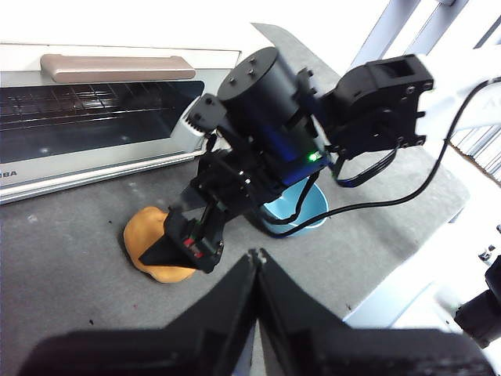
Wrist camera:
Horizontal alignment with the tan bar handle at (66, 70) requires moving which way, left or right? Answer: left
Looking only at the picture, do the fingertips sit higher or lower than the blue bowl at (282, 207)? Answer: lower
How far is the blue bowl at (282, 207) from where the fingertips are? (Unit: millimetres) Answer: 440
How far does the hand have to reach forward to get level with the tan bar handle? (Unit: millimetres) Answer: 191
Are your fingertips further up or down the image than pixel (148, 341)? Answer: up
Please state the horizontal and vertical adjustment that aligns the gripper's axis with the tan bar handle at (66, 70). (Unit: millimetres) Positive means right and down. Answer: [-150, -60]
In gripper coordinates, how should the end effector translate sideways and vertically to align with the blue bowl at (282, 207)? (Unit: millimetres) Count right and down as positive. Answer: [41, 154]
